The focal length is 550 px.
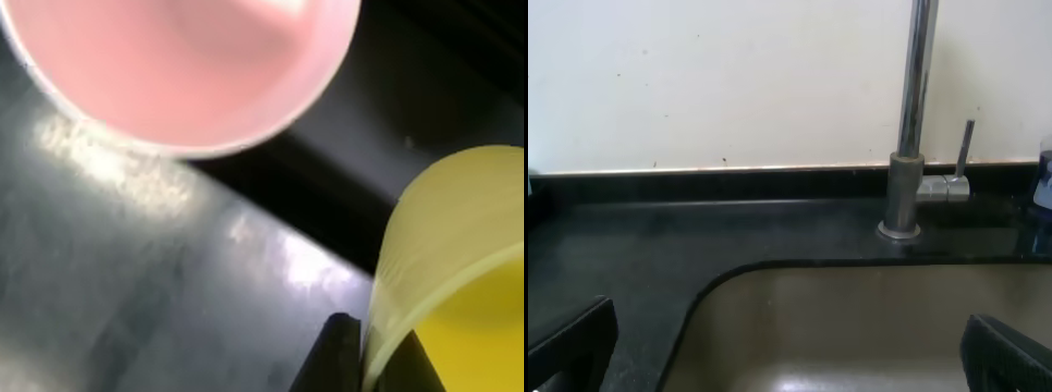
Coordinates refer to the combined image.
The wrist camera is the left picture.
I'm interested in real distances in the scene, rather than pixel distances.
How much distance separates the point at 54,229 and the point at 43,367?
0.060 meters

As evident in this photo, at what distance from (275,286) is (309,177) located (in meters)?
0.050

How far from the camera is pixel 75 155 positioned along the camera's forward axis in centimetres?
21.7

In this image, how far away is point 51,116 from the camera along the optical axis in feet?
0.700

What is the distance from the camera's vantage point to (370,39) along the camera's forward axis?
0.196 m

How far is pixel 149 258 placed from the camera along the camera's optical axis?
227 millimetres

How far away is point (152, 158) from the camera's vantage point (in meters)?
0.217

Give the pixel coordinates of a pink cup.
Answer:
(172, 2)

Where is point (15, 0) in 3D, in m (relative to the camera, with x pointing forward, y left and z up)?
(0.120, 0.050, 0.041)

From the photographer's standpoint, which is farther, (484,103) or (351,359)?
(484,103)

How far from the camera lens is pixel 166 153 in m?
0.124

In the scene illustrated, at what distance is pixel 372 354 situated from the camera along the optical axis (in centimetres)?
7.8

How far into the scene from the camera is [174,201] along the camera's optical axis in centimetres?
22.1

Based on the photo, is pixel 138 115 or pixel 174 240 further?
pixel 174 240

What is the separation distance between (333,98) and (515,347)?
0.348 ft

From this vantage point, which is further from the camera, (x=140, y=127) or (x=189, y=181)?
(x=189, y=181)

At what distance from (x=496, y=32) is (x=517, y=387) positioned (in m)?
0.121

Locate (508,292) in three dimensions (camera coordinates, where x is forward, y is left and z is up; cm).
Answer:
(14.9, -7.1, -2.8)
